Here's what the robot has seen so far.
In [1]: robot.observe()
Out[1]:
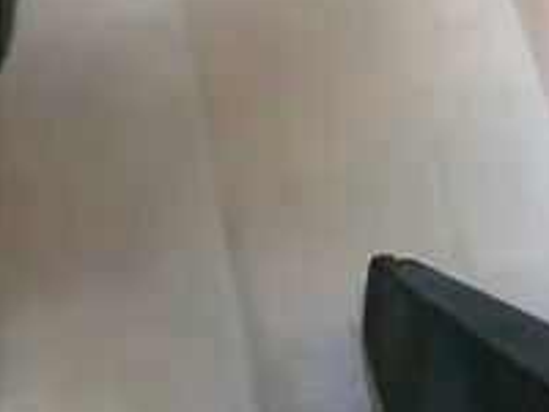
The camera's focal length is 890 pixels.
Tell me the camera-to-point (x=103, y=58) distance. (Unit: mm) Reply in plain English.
133 millimetres or so.

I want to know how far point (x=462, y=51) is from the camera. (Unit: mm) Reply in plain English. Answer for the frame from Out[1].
It's roughly 132 millimetres from the lens.

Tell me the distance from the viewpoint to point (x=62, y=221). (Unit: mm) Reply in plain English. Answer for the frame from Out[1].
Around 125 millimetres.

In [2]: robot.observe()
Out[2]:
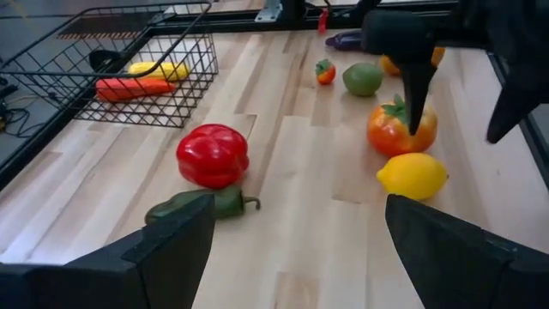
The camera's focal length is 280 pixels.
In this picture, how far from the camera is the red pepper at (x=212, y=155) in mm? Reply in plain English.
Roughly 321 millimetres from the viewpoint.

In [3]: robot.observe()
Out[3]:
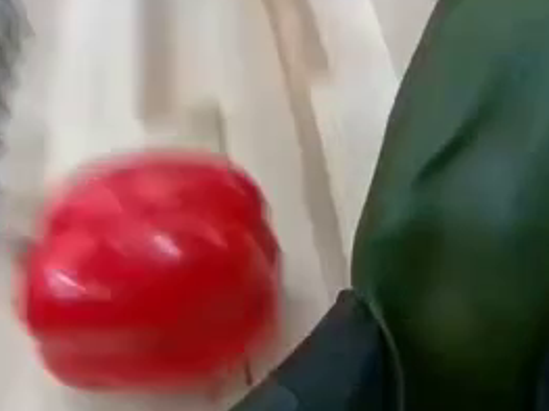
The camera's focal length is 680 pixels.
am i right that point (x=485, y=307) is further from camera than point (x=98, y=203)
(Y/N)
N

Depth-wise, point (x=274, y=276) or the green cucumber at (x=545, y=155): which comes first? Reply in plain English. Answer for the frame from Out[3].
The green cucumber at (x=545, y=155) is closer to the camera.

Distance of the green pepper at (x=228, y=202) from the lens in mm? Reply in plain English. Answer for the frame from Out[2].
Its depth is about 317 millimetres.

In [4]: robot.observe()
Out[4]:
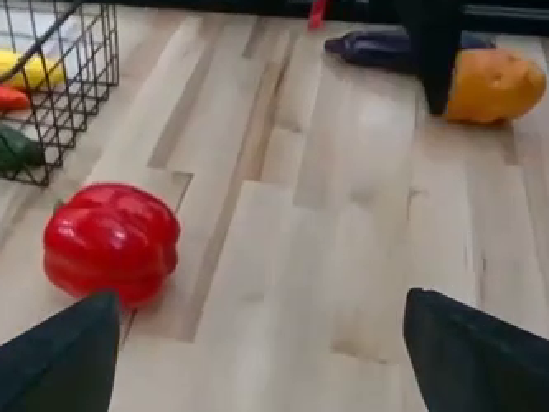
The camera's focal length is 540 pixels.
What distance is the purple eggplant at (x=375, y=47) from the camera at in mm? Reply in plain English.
555 millimetres, roughly.

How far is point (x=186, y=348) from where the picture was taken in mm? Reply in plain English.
337 millimetres, roughly.

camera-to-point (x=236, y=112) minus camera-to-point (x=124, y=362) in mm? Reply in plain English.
183 millimetres.

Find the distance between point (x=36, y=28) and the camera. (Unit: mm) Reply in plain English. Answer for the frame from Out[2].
It's roughly 3442 millimetres from the lens.

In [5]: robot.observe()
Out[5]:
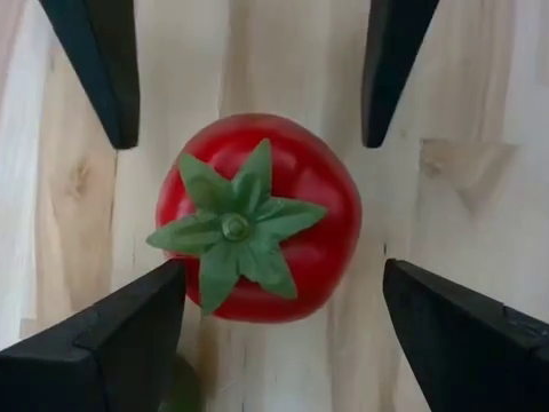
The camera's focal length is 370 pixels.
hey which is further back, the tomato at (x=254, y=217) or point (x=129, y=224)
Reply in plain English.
Point (x=129, y=224) is the farther one.

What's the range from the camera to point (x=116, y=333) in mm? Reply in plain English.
That's 63 millimetres.

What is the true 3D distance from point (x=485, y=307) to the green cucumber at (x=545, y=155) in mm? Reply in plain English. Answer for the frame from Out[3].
~20 millimetres

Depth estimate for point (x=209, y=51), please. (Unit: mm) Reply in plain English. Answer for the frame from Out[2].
The depth is 595 millimetres.

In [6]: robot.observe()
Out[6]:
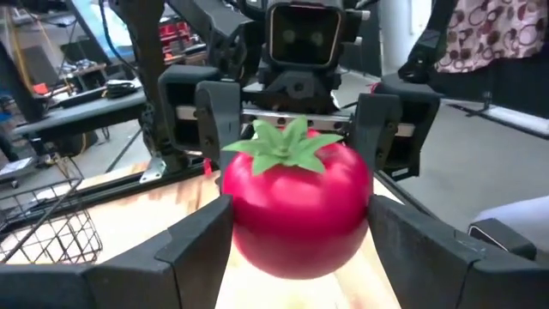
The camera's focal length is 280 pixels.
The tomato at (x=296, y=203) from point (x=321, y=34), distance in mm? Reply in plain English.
About 125 millimetres, straight-line.

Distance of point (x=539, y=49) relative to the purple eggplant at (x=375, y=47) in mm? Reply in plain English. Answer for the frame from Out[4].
Around 181 millimetres, point to point.

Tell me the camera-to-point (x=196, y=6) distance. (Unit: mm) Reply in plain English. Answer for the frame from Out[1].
Around 135 millimetres.

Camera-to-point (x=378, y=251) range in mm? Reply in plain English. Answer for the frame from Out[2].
287 millimetres from the camera.

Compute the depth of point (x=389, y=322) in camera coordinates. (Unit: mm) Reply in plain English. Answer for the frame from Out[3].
Approximately 89 millimetres.

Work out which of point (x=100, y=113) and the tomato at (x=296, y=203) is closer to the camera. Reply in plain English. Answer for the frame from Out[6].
The tomato at (x=296, y=203).

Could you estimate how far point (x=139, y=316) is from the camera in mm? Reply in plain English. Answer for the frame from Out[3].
The depth is 213 millimetres.

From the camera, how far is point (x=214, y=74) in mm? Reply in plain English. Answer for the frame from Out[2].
Maybe 549 millimetres.

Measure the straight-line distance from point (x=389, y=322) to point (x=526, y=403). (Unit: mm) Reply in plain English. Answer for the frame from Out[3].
Somewhere around 21 millimetres.

